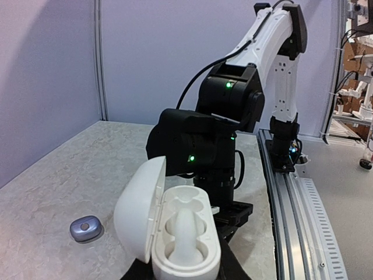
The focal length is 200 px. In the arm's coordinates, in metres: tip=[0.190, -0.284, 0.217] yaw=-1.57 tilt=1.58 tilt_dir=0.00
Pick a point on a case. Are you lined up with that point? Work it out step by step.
Case: at (185, 245)
Where the gripper would land if lowered vertically: (185, 240)
Gap right in the image ~ -0.001 m
Gap up in the image ~ -0.024 m
Image right, in the arm's axes = (cos(yaw), sin(yaw)) = (cos(-1.57), sin(-1.57)) = (0.001, -1.000)
Image up, in the arm's axes = (-sin(yaw), cos(yaw)) = (1.000, 0.001)
Move = gap right * image right + gap up * image up = -0.001 * (0.001, -1.000) + (-0.024) * (1.000, 0.001) = (-0.024, 0.001) m
Target = tip + move = (0.190, -0.284) + (-0.024, 0.001) = (0.166, -0.283) m
Length of the move = sqrt((-0.024)**2 + 0.001**2) = 0.024 m
Lined up (within 0.02 m)? 0.024 >= 0.02, so no
